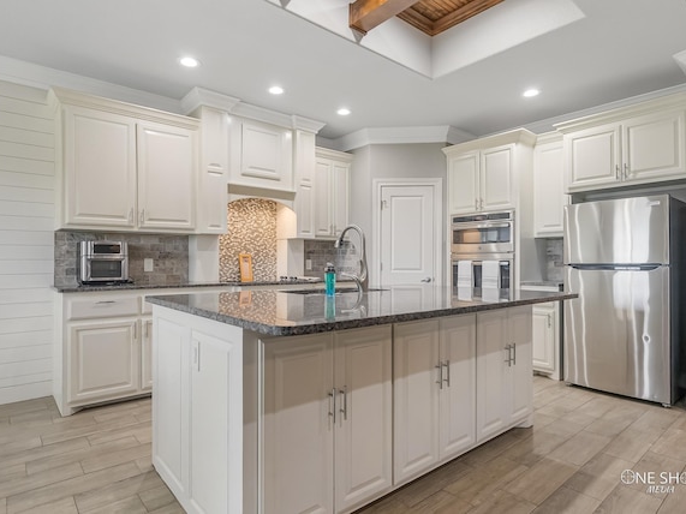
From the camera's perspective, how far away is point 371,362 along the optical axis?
181 cm

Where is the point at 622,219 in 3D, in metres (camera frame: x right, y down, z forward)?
(2.31, -0.31, 3.44)

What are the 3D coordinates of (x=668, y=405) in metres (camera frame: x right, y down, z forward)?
(2.53, 1.16, 3.25)

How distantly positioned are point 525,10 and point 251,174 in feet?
8.99

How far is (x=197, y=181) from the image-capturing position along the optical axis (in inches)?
153

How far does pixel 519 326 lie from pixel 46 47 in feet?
13.0

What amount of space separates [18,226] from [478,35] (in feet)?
13.2

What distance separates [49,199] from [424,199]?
3907mm

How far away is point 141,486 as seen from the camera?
2033mm

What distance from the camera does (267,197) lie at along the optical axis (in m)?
4.46

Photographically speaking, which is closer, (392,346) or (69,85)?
(392,346)

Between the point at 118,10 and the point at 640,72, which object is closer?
the point at 118,10

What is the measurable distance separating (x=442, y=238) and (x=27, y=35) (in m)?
4.32

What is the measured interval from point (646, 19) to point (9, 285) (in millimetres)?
5045

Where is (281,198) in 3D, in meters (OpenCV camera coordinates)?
(-0.69, -0.65, 4.58)

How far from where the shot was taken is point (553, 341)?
159 inches

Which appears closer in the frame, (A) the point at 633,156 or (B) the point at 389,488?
(B) the point at 389,488

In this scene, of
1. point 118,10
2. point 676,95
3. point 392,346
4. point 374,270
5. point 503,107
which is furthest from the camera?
point 374,270

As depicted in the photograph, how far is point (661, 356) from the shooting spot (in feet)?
10.7

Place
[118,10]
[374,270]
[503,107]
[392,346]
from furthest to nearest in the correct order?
[374,270] > [503,107] > [118,10] > [392,346]

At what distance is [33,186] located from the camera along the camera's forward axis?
336 centimetres

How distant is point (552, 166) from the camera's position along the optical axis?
4311mm

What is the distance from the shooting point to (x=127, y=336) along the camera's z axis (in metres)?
3.24
